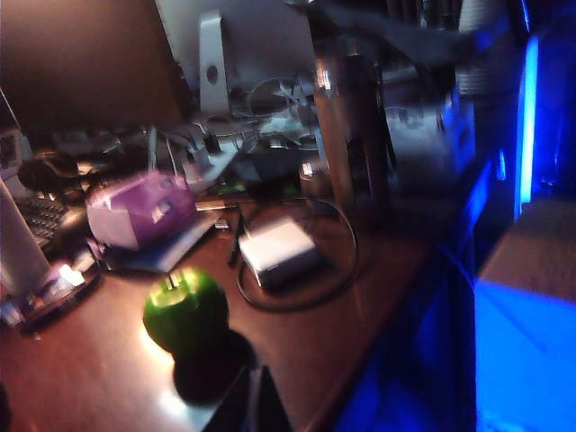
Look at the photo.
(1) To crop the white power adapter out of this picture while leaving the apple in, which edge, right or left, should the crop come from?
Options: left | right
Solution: right
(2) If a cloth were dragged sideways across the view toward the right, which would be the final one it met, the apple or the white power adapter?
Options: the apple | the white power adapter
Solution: the white power adapter
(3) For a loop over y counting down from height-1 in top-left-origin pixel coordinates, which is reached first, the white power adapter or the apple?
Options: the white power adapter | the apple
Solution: the apple
